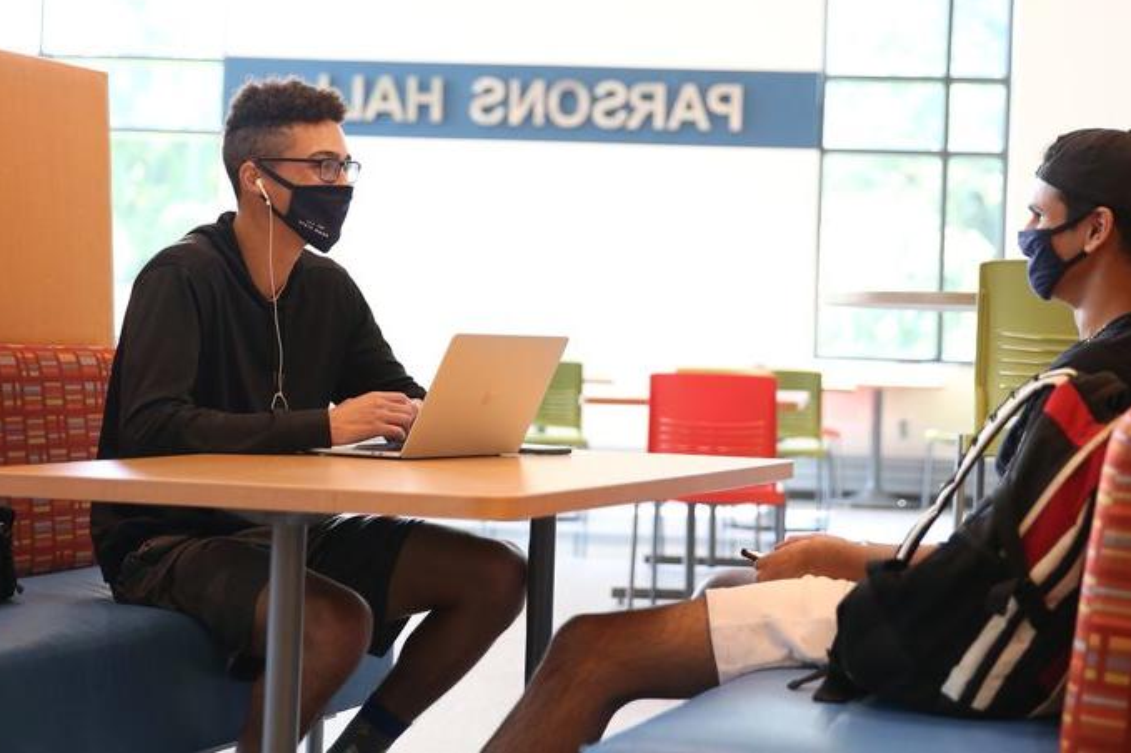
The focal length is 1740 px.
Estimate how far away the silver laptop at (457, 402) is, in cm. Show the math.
Endpoints: (318, 450), (566, 340)
Real span ≈ 39.9 cm
Span in pixels = √((566 − 318)² + (450 − 340)²) = 271 px
Depth = focal length × real span / span in pixels = 1740 × 39.9 / 271 = 256.2 cm
